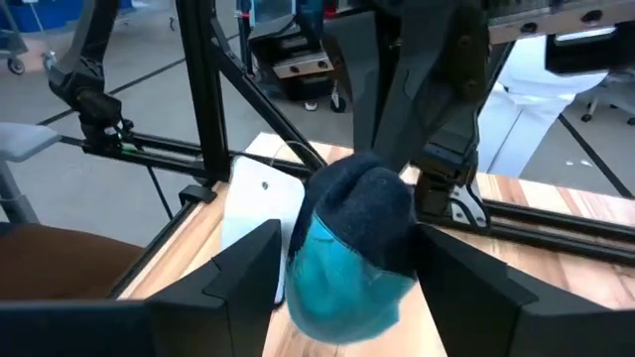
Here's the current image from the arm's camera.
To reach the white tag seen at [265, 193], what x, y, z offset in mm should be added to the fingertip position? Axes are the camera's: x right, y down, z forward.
(-30, -14, 10)
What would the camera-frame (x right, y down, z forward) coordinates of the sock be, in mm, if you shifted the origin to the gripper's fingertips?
(-2, 7, -18)
